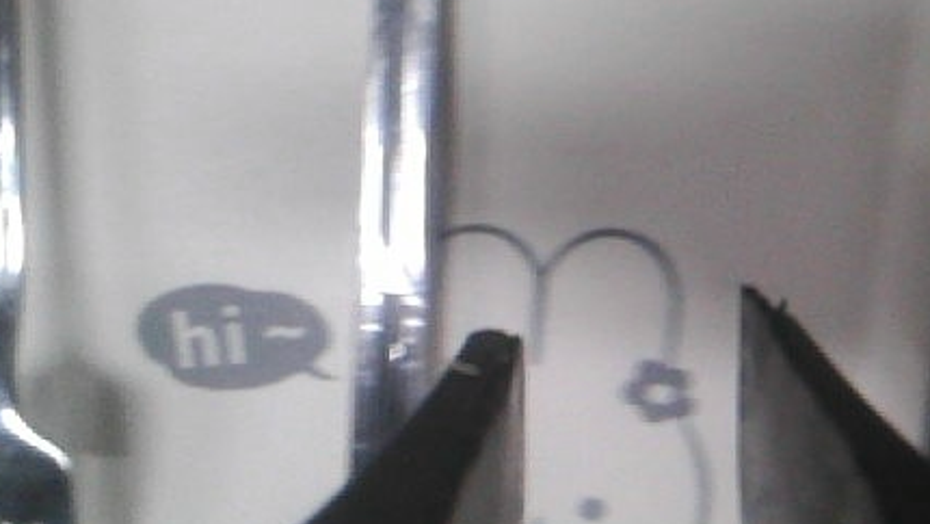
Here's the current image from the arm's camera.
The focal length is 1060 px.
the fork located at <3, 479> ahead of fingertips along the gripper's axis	4 centimetres
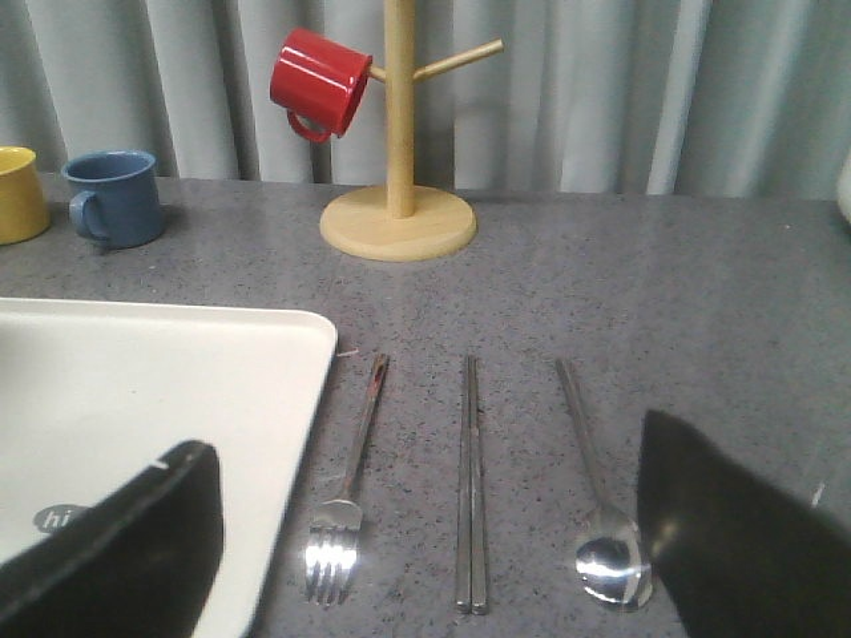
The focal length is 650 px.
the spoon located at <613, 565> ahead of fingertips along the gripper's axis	16 centimetres
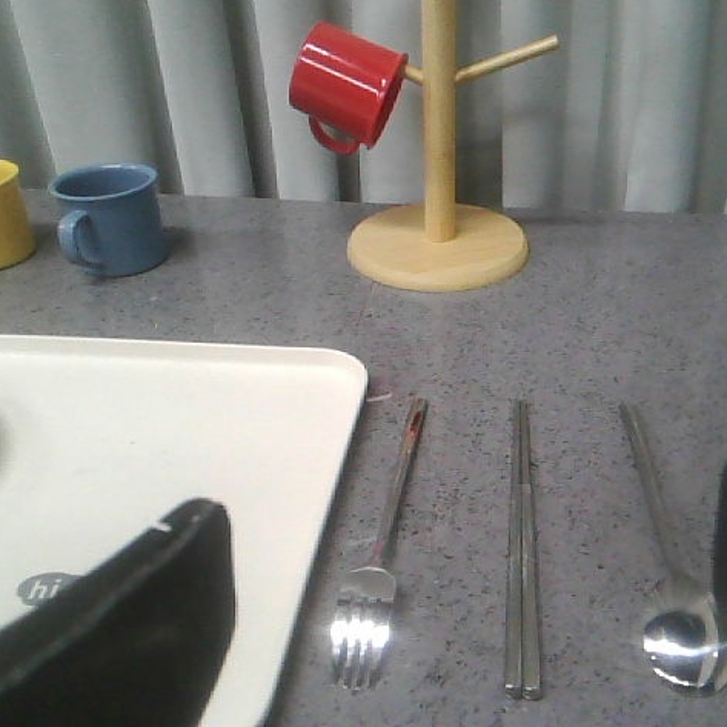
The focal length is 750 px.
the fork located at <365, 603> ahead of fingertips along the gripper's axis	17 centimetres
